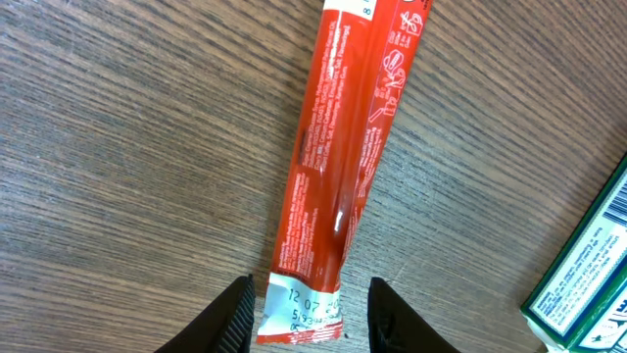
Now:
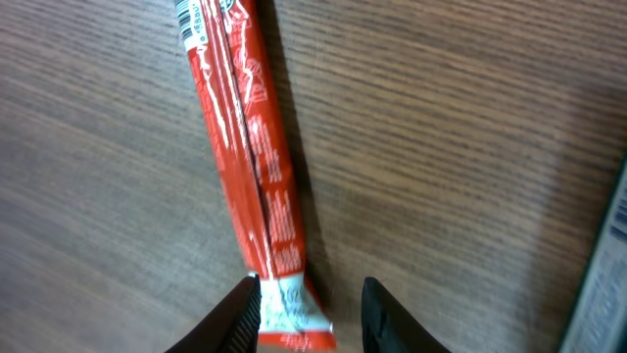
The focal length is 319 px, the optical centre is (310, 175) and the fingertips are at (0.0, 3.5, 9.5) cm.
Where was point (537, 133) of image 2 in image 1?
[586, 150]
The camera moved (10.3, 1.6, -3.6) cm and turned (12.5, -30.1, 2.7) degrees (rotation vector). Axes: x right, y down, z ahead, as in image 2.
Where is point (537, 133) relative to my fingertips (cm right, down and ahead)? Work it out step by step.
Match in image 1: (586, 150)
Lens distortion: small
Corrected for the turn = (586, 150) rotated by (-12.5, 30.1, -2.7) degrees = (1230, 198)
Shift in x = 1230 − 537 = 693 px
Pixels from centre = 1230 − 310 = 920 px
Depth = (focal length × move right − pixels from centre × move ahead) ÷ shift = (319 × 10.3 − 920 × (-3.6)) ÷ 693 = (3285.7 − (-3312)) ÷ 693 = 6597.7 ÷ 693 = 9.5 cm
Right of the camera = (x − centre x) × depth ÷ focal length = (537 − 310) × 9.5 ÷ 319 = 6.8 cm
Down from the camera = (y − centre y) × depth ÷ focal length = (133 − 175) × 9.5 ÷ 319 = -1.3 cm
From the fingertips = (right, down, depth) − fingertips = (6.8, -1.3, 9.5) − (0.0, 3.5, 9.5) = (6.8, -4.8, 0.0) cm
Between the fingers? no
